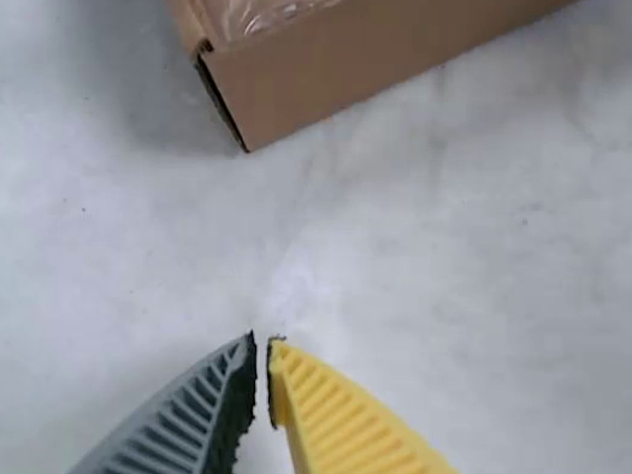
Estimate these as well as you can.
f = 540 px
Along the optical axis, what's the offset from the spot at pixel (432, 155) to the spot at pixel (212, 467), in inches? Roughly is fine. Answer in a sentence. My estimate is -3 inches.
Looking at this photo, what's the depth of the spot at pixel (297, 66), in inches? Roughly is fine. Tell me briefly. Roughly 6 inches.
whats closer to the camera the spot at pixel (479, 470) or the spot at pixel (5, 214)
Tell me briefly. The spot at pixel (479, 470), I think.
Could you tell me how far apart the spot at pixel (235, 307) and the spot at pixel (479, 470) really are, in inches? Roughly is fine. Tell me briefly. 3 inches or so.
